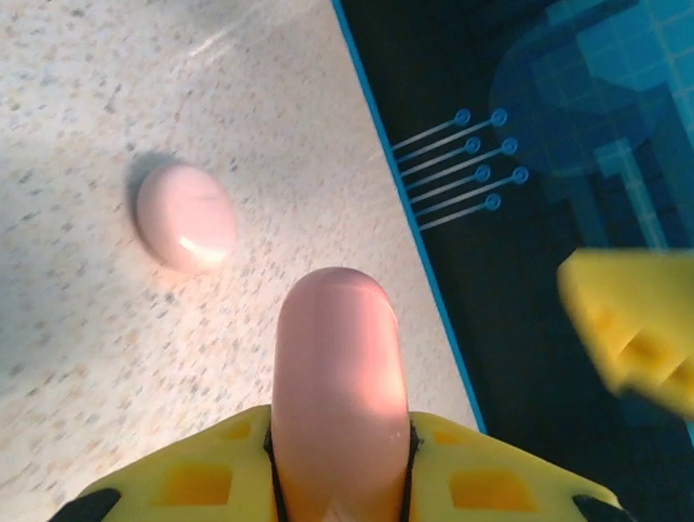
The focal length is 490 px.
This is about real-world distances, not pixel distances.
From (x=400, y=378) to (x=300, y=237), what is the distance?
0.25 meters

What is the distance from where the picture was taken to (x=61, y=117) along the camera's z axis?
0.18 m

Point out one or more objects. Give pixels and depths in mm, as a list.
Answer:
- coral-pink charging case (338, 362): 68 mm

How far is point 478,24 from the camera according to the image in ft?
1.91

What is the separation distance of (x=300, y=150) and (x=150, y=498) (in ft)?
1.06

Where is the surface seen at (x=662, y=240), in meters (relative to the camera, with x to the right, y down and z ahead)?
(0.334, -0.021, 0.518)

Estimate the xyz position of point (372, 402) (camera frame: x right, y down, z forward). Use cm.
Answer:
(0.3, 1.9, 6.6)

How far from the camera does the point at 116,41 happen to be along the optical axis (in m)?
0.22

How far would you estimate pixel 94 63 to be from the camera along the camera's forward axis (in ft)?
0.67

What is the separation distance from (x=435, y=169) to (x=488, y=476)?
0.57 meters

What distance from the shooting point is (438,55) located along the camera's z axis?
1.979ft

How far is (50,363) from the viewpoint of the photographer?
0.482 ft

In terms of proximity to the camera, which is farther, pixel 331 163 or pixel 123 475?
pixel 331 163

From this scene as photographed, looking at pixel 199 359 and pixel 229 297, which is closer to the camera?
pixel 199 359

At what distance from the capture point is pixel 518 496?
0.213 feet

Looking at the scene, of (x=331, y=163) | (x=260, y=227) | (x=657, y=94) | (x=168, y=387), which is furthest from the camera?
(x=657, y=94)

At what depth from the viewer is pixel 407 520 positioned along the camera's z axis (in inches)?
2.84

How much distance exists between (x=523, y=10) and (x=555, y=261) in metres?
0.29
